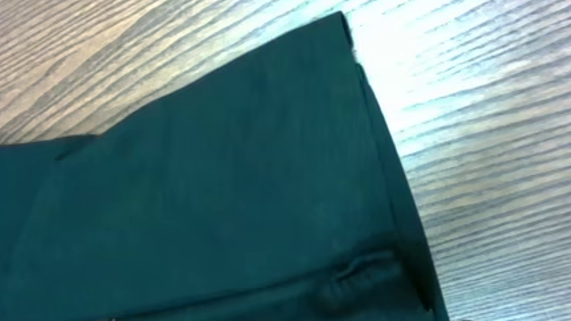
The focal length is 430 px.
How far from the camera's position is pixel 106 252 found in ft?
1.072

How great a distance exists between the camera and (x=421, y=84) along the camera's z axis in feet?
0.842

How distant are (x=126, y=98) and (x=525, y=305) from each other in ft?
0.965

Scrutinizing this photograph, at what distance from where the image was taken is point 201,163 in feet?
0.963

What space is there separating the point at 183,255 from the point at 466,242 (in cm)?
19.1

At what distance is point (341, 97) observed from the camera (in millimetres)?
269

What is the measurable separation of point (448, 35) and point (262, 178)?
14.1cm

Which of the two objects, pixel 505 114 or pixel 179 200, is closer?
pixel 505 114

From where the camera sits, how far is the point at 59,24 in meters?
0.320

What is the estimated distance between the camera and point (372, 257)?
27.0cm

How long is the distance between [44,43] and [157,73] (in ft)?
0.321

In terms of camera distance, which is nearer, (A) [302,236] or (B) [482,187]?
(B) [482,187]

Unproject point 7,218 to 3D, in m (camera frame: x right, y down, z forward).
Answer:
(-0.228, 0.048, 0.348)

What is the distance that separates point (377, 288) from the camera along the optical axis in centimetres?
27.0

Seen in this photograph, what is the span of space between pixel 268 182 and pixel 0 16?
24.7 centimetres

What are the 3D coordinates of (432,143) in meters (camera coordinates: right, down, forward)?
(0.087, -0.010, 0.258)

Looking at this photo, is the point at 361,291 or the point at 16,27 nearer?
the point at 361,291

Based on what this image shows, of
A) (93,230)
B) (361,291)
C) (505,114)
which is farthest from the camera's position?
(93,230)

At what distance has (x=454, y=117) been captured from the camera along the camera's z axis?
0.831 feet

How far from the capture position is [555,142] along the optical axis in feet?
0.787

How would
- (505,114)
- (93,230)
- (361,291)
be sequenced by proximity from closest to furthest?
1. (505,114)
2. (361,291)
3. (93,230)

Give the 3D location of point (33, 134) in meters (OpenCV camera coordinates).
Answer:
(-0.196, -0.020, 0.335)

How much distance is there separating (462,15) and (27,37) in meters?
0.307
